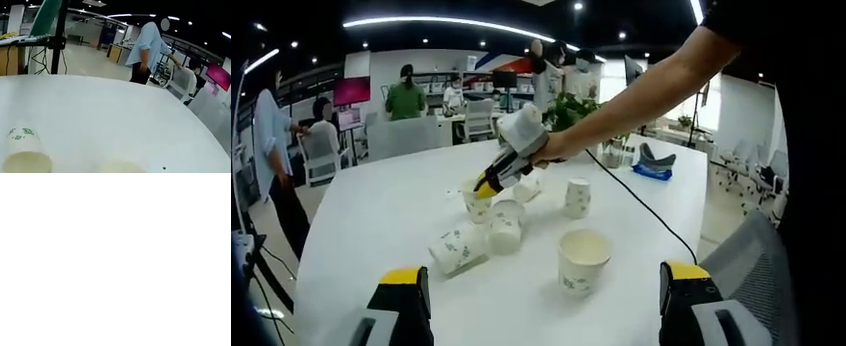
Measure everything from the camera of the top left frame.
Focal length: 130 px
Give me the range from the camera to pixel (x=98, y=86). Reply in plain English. Pixel (x=98, y=86) appears at a camera distance of 511 millimetres.
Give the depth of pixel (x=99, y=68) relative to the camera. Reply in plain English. The estimated depth of pixel (x=99, y=68) from the camera is 3770 millimetres.
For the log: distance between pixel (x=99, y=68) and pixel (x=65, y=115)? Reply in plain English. Measured point to point, pixel (x=99, y=68) and pixel (x=65, y=115) are 3552 millimetres apart.
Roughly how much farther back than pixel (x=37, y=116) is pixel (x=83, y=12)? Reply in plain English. Relative to the camera, pixel (x=83, y=12) is deeper than pixel (x=37, y=116) by 5250 millimetres.
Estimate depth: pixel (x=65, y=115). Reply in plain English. The camera is separated from pixel (x=65, y=115) by 288 millimetres.
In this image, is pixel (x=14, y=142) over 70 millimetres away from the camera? yes
